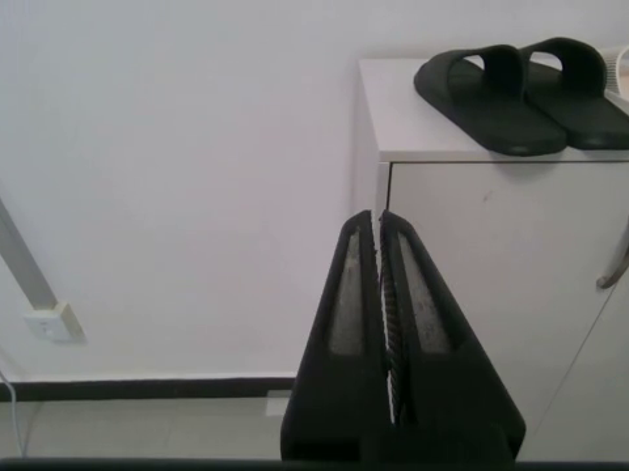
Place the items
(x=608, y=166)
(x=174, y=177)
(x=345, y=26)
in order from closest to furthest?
(x=608, y=166), (x=345, y=26), (x=174, y=177)

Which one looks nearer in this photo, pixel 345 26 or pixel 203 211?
pixel 345 26

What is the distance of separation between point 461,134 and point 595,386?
0.464 metres

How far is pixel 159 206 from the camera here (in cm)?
76.4

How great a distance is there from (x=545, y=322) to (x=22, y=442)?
1141 millimetres

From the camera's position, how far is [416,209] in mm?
397

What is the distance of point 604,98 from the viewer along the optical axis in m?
0.427

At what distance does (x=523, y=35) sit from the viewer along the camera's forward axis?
61.3cm

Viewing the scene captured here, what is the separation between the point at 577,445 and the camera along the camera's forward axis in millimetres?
706

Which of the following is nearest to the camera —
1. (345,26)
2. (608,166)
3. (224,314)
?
(608,166)

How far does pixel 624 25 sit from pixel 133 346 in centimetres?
109.9

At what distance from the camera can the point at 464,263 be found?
440 millimetres

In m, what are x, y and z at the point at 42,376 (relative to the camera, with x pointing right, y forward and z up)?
(-0.642, 1.032, -0.333)

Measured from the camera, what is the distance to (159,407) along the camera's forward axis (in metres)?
1.058

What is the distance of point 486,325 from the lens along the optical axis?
0.501 metres

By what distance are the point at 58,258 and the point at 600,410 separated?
0.980 metres

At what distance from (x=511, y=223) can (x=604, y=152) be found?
10.1 cm

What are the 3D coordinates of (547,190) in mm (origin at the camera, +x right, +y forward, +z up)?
(219, 389, 43)

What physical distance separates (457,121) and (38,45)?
585 mm

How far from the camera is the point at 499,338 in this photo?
51.8 cm

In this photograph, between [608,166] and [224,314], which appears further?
[224,314]

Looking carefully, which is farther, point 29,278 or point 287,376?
point 287,376

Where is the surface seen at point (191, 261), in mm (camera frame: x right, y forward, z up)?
(-236, 835, -49)
